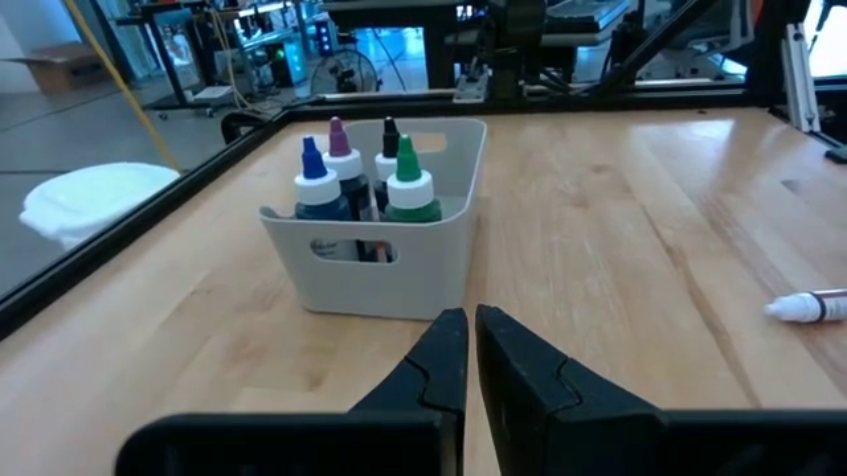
Given the gripper's current pointing direction, how far ahead of the fingertips is the light grey plastic tray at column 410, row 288?
A. 21 centimetres
B. 15 centimetres
C. 30 centimetres
B

pointing line of jaws within 4 centimetres of the light grey plastic tray
A. Yes
B. No
B

